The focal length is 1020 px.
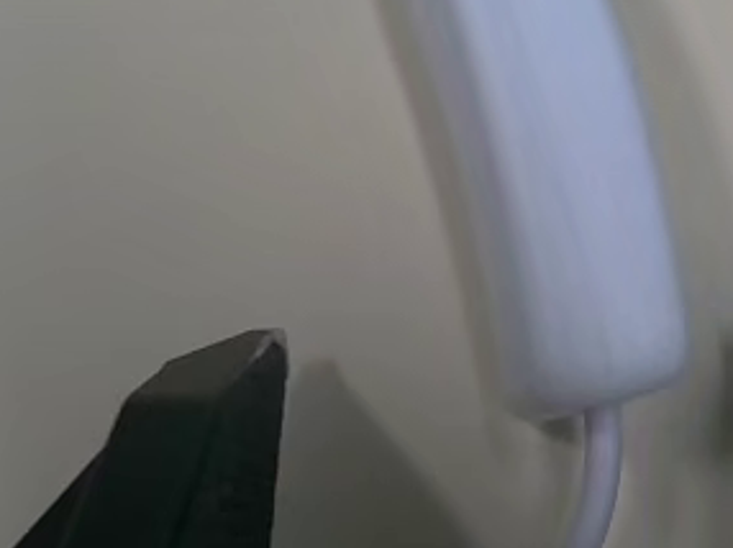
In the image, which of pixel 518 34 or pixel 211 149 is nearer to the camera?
pixel 518 34

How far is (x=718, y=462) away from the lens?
0.345 ft

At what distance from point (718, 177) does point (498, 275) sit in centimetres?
3.5

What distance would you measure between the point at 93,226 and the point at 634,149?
63mm

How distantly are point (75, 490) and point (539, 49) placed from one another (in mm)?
54

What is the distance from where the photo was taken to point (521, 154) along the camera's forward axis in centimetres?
9.0

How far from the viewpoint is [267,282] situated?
4.53 inches

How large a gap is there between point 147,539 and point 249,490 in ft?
0.063

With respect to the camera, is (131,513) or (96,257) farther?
(96,257)

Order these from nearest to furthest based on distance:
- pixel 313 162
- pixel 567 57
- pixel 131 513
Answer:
pixel 131 513, pixel 567 57, pixel 313 162

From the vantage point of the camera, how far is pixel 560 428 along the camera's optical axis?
0.356 ft

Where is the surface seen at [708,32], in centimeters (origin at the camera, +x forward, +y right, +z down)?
(11.8, 4.1, -2.9)

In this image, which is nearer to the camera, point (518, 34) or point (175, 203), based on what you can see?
point (518, 34)

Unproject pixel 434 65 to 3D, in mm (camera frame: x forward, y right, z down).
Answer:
(105, 7, -22)

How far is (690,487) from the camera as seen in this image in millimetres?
104

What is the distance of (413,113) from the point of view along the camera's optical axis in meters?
0.119

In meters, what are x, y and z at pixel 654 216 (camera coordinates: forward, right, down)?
(0.089, 0.026, -0.005)

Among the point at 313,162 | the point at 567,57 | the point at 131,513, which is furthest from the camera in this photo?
the point at 313,162

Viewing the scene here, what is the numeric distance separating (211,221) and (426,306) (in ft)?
0.088

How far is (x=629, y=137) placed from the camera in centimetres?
9.0

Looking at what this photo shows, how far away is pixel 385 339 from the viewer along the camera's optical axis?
113 millimetres

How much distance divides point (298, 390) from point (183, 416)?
34 mm

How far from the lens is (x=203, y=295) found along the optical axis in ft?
0.380
